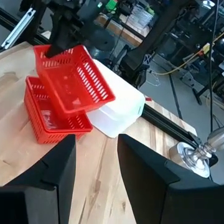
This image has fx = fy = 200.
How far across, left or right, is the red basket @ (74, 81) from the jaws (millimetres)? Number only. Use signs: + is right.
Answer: -29
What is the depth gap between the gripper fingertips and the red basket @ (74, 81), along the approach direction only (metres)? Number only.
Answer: 0.346
